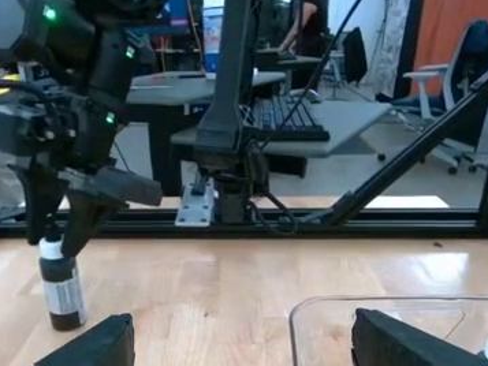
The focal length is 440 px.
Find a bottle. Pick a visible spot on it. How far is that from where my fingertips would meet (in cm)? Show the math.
Where the fingertips would meet: pixel (240, 322), depth ≈ 11.0 cm
Bottle: pixel (63, 292), depth ≈ 43.4 cm
Forward = object depth - fingertip depth = 43.4 - 11.0 = 32.4 cm
Right of the fingertips ≈ -14.3 cm
Down from the fingertips ≈ 2.8 cm
Straight-line distance = sqrt(forward^2 + right^2 + down^2) = sqrt(32.4^2 + (-14.3)^2 + 2.8^2) = 35.5 cm
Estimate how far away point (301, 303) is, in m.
0.482
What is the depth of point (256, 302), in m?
0.485
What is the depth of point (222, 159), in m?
0.596
